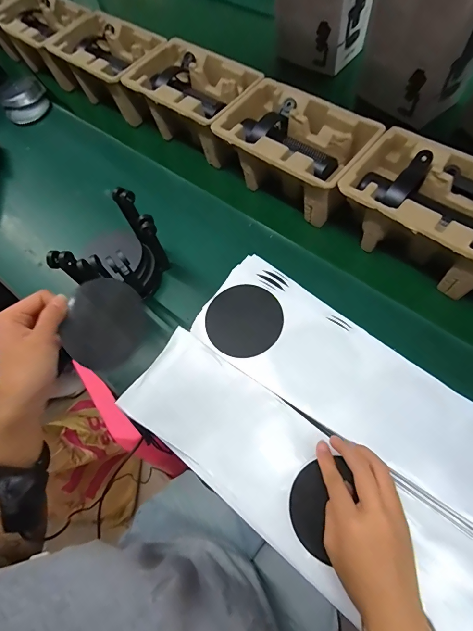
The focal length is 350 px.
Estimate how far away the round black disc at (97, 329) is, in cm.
37.3
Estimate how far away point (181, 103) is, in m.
0.595
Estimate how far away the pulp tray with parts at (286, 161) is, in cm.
56.9
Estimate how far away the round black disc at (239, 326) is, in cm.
43.4
